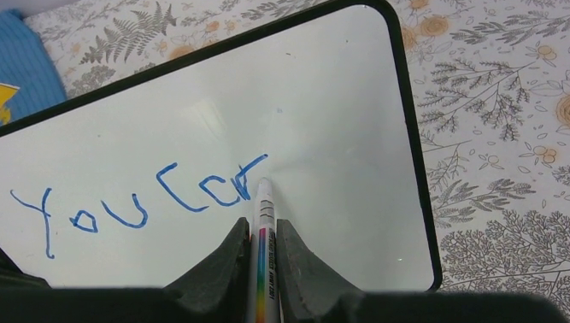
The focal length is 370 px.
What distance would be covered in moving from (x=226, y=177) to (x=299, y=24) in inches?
3.73

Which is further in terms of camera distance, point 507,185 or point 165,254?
point 507,185

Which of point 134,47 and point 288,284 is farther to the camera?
point 134,47

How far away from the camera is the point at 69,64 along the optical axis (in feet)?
1.747

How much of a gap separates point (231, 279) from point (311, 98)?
0.444 ft

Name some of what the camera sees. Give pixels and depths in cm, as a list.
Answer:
- marker (264, 265): 11.3 cm

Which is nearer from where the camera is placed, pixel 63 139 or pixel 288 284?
pixel 288 284

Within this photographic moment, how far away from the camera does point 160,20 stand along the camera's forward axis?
52.3cm

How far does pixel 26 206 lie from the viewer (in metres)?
0.236

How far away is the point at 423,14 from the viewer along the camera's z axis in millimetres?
417

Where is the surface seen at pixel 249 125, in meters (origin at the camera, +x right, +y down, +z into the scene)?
(-0.021, -0.020, 0.208)

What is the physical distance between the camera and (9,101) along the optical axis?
0.508 metres

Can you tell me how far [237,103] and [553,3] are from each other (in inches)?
14.33

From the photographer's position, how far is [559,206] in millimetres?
300

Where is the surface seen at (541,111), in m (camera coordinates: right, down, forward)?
(0.226, -0.044, 0.338)

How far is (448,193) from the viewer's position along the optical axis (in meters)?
0.324

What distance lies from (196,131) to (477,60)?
0.302 metres

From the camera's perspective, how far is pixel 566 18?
374mm
